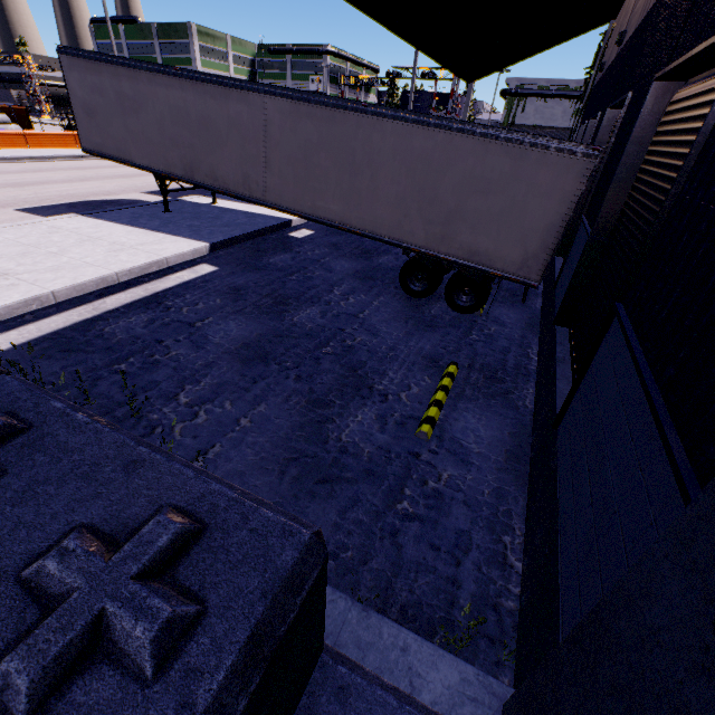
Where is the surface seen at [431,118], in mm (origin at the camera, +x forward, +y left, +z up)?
(7562, -1572, 5046)

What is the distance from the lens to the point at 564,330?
618 centimetres

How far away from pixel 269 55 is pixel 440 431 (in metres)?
89.7

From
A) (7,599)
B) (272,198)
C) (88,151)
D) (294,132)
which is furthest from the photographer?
(88,151)

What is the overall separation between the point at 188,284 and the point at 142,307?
1414mm

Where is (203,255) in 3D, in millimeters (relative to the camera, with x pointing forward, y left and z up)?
(10227, 4394, 2924)

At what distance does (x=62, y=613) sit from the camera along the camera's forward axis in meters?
0.96

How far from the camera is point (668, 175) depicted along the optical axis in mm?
3672

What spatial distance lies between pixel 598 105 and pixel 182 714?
52.4ft

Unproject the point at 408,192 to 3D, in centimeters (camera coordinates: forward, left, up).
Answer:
(841, -120, 388)

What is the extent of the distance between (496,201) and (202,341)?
675 centimetres

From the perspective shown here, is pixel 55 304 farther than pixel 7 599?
Yes

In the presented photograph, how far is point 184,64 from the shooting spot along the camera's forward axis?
201ft

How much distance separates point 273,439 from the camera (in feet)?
16.6

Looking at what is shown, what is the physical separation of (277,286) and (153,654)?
346 inches

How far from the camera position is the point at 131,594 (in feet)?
3.32

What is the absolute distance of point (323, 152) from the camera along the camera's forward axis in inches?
347

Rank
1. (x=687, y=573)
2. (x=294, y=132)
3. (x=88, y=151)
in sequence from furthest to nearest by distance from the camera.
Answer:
(x=88, y=151), (x=294, y=132), (x=687, y=573)

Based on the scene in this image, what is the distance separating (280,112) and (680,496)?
34.0 ft

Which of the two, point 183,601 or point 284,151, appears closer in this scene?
point 183,601

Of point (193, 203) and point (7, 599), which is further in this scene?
point (193, 203)

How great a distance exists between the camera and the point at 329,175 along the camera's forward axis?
9039 millimetres

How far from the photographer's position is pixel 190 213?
1229 centimetres
